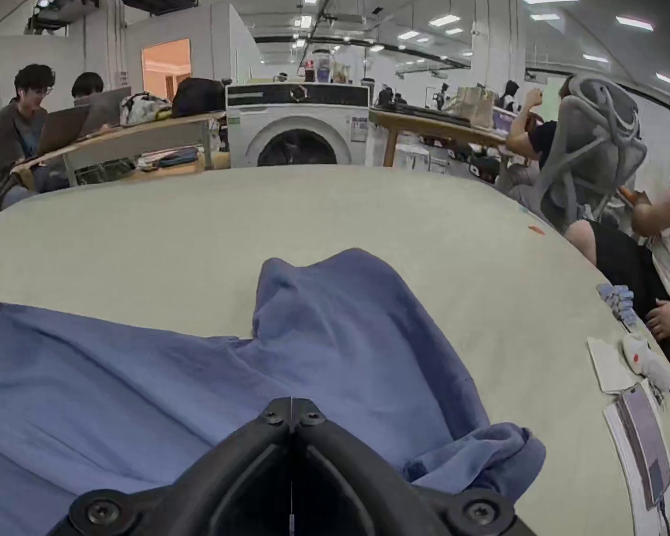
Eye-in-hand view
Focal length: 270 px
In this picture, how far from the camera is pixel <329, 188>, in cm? About 61.4 cm.
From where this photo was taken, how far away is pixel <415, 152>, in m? Depth: 1.992 m.
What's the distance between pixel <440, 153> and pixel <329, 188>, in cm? Straight line: 476.5 cm.
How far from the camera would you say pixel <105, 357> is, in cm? I'd say 16.4 cm.
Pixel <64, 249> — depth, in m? Approximately 0.325 m.
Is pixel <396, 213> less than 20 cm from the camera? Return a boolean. false
